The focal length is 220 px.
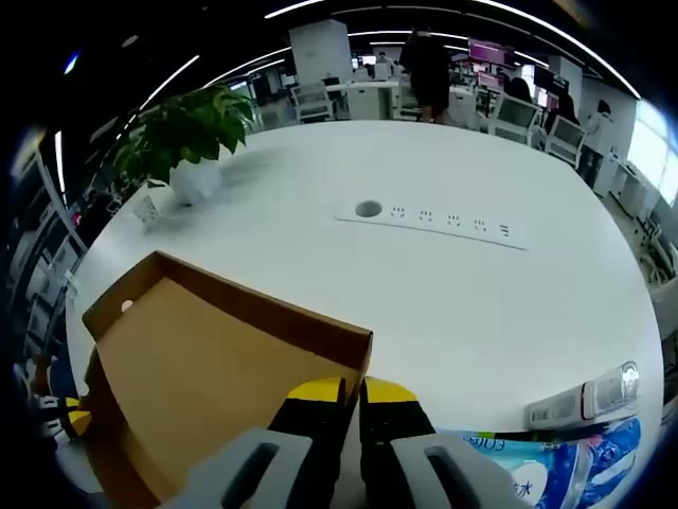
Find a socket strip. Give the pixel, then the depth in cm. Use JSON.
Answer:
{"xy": [434, 221], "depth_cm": 30.4}

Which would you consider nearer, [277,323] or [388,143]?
[277,323]

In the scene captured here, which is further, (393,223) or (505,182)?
(505,182)

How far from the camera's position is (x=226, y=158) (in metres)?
0.681

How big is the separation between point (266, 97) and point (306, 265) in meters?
5.787

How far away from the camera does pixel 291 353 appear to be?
0.520 ft

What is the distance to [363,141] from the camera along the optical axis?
1.799 feet

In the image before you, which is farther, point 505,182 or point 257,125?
point 257,125

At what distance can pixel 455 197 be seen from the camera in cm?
33.8

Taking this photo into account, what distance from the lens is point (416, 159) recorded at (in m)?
0.442

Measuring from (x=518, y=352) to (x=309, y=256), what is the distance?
276 millimetres

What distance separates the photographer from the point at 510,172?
0.395 metres

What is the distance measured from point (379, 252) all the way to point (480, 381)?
18.9 cm

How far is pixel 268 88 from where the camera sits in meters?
3.735

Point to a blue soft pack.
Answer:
(530, 456)

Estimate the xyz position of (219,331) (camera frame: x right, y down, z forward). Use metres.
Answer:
(-0.115, 0.053, 0.171)

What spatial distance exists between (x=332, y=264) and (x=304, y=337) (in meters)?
0.136

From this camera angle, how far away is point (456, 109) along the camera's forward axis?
6.251 feet

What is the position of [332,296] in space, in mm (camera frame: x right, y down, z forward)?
(-19, 28, 247)

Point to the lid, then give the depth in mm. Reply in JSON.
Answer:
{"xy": [201, 350], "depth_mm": 158}
